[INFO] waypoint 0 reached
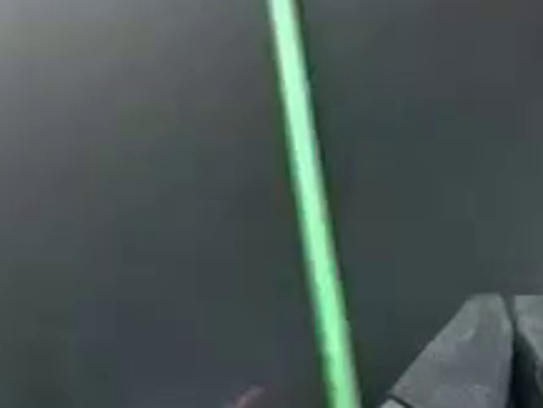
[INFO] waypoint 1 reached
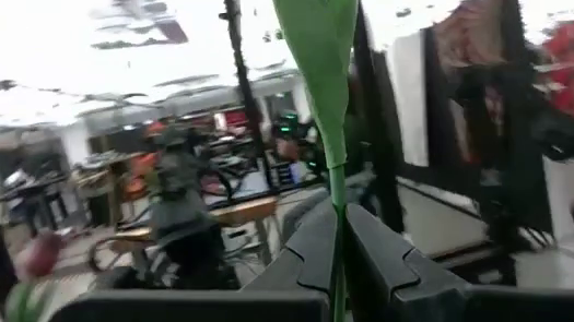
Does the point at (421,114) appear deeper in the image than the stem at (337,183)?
yes
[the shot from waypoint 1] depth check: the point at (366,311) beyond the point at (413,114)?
no
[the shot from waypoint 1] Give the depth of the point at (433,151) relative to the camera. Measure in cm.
roughly 353.7 centimetres
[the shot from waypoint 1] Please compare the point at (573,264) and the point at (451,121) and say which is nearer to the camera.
the point at (573,264)
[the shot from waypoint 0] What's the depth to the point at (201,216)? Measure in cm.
roughly 16.9 centimetres
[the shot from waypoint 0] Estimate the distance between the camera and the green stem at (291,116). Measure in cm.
roughly 16.7 centimetres
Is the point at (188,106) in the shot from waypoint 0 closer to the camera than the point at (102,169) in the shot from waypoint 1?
yes
